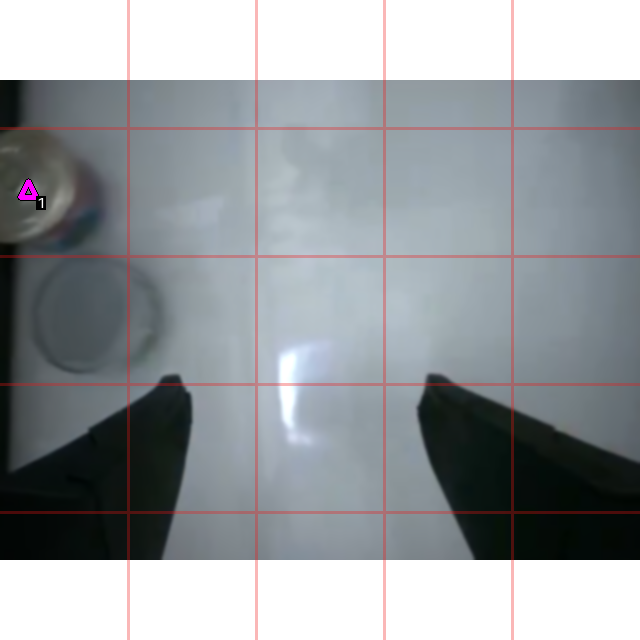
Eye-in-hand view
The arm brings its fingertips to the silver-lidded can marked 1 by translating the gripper 17.7 centimetres to the left, 4.1 centimetres up and 21.9 centimetres forward.
